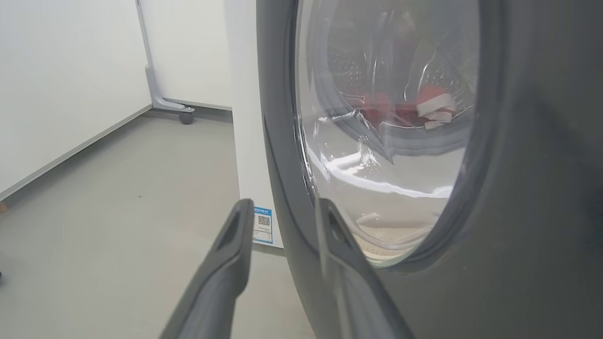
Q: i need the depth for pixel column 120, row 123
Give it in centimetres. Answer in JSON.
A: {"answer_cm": 99.0}
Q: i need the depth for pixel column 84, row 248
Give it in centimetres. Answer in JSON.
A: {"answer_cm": 62.7}
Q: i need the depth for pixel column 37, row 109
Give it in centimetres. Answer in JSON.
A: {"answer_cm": 69.8}
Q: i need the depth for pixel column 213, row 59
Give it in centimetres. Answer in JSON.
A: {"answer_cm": 98.6}
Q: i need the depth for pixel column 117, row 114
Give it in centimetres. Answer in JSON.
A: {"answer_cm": 96.7}
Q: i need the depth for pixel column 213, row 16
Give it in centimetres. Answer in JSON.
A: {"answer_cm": 90.2}
